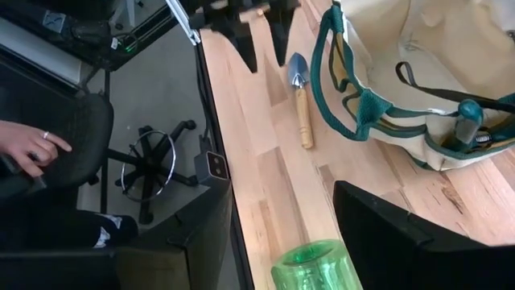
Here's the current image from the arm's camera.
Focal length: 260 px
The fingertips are 25.0 cm off the work surface.
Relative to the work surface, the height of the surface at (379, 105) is 15.3 cm.
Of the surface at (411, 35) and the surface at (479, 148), the surface at (411, 35) is lower.
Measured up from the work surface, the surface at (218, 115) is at 0.0 cm.
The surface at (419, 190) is 0.0 cm above the work surface.
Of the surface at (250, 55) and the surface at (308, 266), the surface at (250, 55) is higher.
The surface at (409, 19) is 5.6 cm above the work surface.
